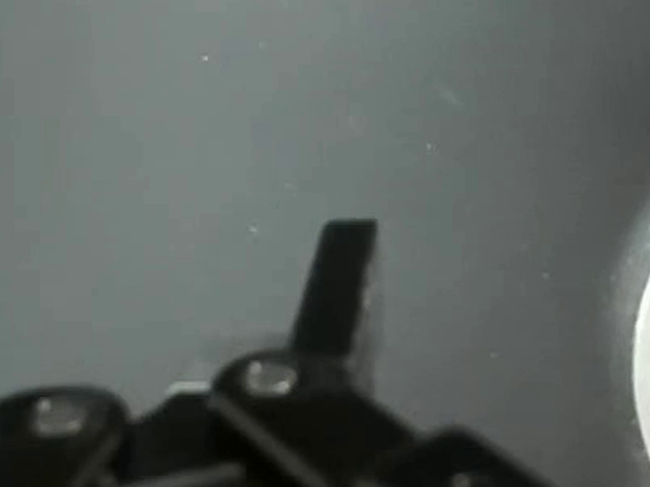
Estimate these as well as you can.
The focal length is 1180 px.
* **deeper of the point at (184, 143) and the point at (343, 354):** point at (184, 143)
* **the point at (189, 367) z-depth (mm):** 342
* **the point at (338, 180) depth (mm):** 314
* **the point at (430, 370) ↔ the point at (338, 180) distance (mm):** 59
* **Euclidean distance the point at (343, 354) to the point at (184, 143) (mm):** 204
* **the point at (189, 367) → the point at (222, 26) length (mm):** 97
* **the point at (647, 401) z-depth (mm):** 294
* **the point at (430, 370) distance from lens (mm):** 327
